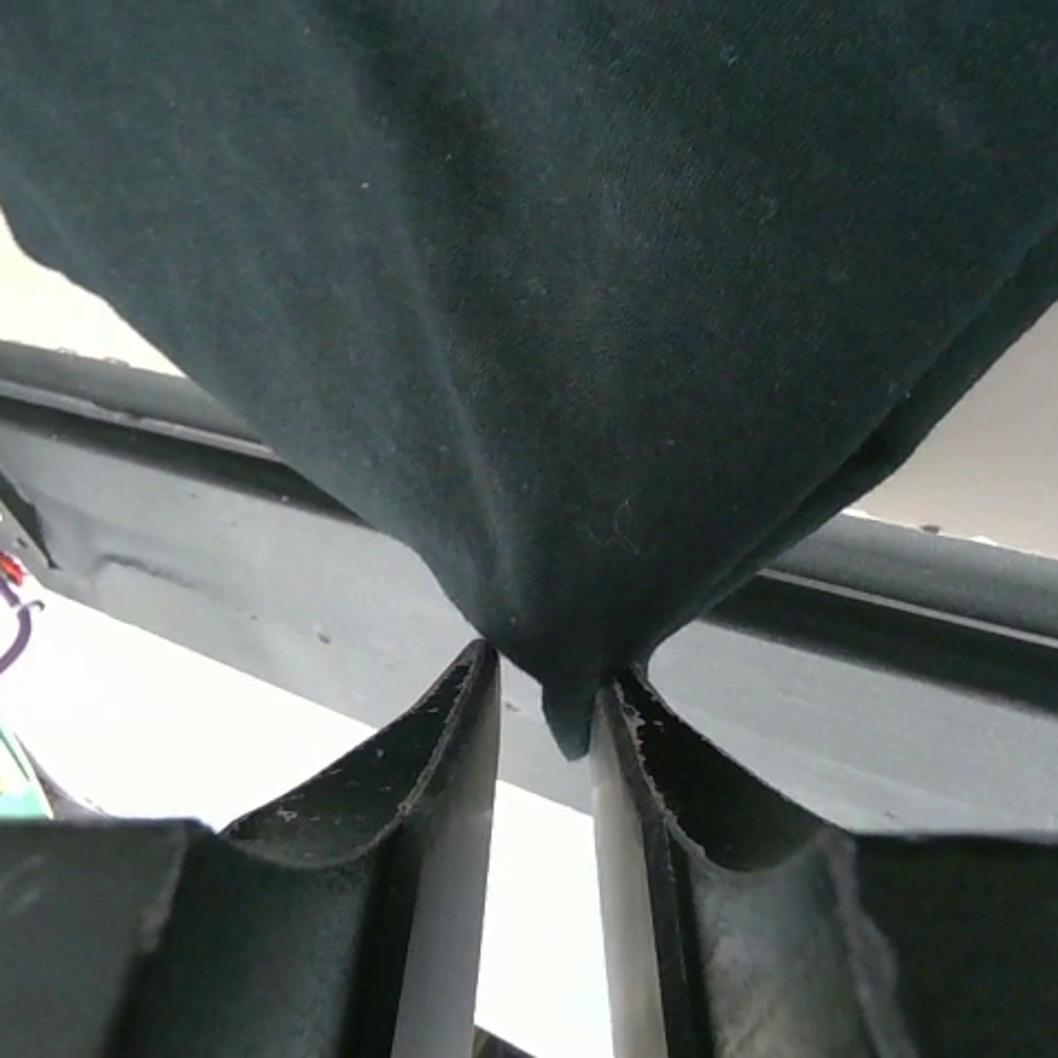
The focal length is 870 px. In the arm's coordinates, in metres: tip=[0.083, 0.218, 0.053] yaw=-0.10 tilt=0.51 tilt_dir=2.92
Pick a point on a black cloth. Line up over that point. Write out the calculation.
Black cloth: at (596, 287)
Going straight down, the gripper lands at: (653, 492)
Gap right in the image ~ -0.003 m
Gap up in the image ~ 0.058 m
Image right, in the arm's axes = (cos(yaw), sin(yaw)) = (cos(-0.10), sin(-0.10)) = (0.995, -0.100)
Image up, in the arm's axes = (-sin(yaw), cos(yaw)) = (0.100, 0.995)
Move = gap right * image right + gap up * image up = -0.003 * (0.995, -0.100) + 0.058 * (0.100, 0.995) = (0.003, 0.058) m
Target = tip + move = (0.083, 0.218) + (0.003, 0.058) = (0.086, 0.276) m
Distance to move = sqrt(0.003**2 + 0.058**2) = 0.058 m
Lined up before moving (within 0.02 m)? 0.058 >= 0.02, so no
